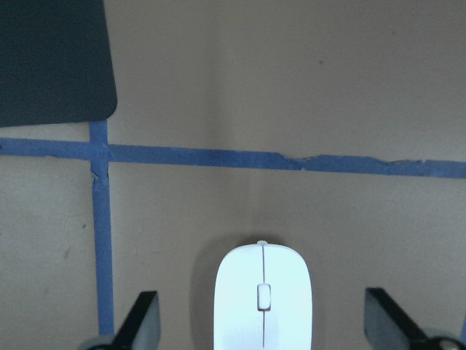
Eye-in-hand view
the mouse near (263,295) horizontal offset from tool tip: 4mm to the right
remaining gripper advance to the mouse near (263,295): 29mm
